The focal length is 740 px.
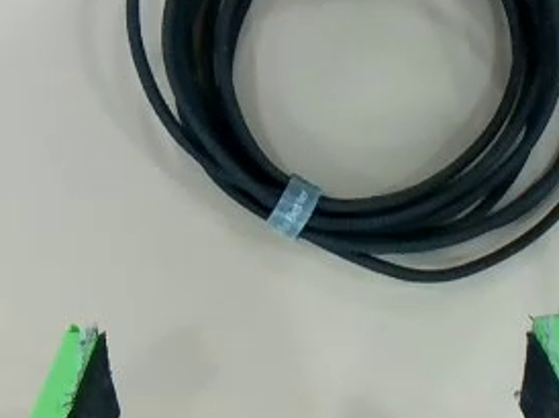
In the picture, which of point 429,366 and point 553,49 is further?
point 429,366

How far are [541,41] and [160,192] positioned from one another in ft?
0.438

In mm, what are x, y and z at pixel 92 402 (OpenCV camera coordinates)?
(-34, 36, 129)

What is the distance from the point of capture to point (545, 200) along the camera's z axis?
23.7 centimetres

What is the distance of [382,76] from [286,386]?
10.8 centimetres

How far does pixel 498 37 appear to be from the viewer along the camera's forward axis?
0.773ft

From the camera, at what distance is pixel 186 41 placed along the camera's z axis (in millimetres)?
228

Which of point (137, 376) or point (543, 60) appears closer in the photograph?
point (543, 60)

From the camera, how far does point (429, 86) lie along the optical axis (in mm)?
237

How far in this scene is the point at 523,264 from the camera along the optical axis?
0.785 ft

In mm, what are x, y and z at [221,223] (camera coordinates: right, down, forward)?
(-19, 5, 242)

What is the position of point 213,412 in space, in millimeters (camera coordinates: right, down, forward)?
(-23, 70, 245)

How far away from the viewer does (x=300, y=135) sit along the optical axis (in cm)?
23.9

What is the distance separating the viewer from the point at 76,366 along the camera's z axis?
0.414 feet

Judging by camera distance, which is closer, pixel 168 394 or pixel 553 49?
pixel 553 49

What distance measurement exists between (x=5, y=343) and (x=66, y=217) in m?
0.051

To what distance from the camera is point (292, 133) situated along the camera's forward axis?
0.239 meters

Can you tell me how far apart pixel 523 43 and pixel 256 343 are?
0.431 ft

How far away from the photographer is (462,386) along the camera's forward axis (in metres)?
0.242

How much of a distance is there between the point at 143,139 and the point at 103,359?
0.117 metres
